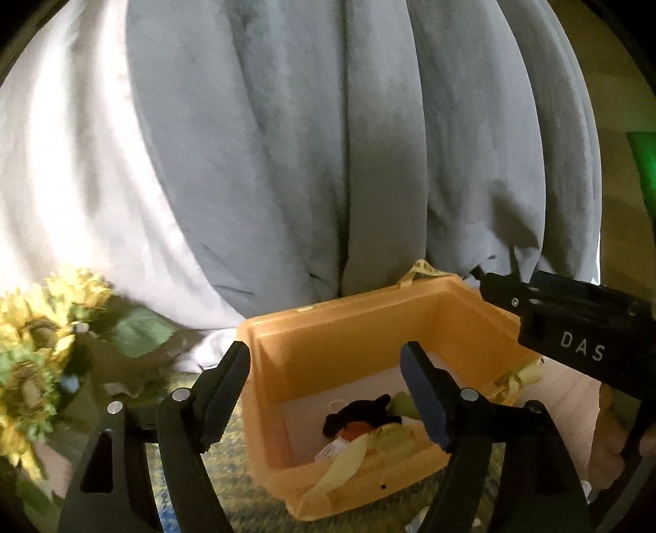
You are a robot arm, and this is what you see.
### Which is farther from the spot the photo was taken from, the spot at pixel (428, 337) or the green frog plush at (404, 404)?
the spot at pixel (428, 337)

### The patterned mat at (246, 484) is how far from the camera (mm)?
around 206 mm

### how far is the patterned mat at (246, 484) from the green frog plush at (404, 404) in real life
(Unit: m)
around 0.211 m

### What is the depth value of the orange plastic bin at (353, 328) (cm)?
around 29.9 cm

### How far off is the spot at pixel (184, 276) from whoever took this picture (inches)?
around 12.4 in

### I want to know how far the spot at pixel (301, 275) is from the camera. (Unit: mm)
around 309 mm

